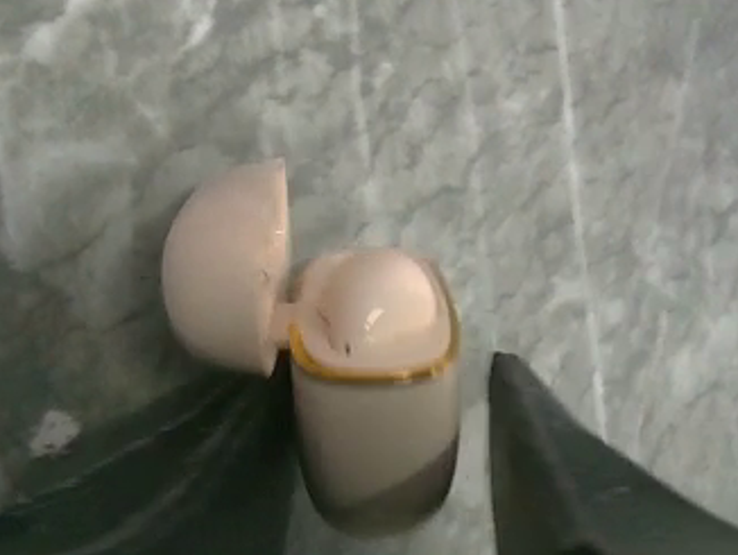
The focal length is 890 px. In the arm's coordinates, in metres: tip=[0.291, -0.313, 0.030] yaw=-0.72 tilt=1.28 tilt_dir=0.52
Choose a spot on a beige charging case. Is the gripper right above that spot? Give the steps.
Beige charging case: at (372, 372)
Going straight down, the gripper lands at: (325, 376)
Error right in the image ~ -0.022 m (measured in the arm's xy plane; from this camera angle, the point appears right of the landing spot)
Error up in the image ~ -0.005 m
Image right, in the arm's axes = (cos(yaw), sin(yaw)) = (cos(-0.72), sin(-0.72)) = (0.752, -0.659)
Image up, in the arm's axes = (-sin(yaw), cos(yaw)) = (0.659, 0.752)
Move = error right * image right + error up * image up = -0.022 * (0.752, -0.659) + (-0.005) * (0.659, 0.752) = (-0.020, 0.011) m
Goal = tip + move = (0.291, -0.313) + (-0.020, 0.011) = (0.271, -0.302) m
Distance to move = sqrt((-0.020)**2 + 0.011**2) = 0.023 m
Lined up (within 0.02 m)? 0.023 >= 0.02, so no
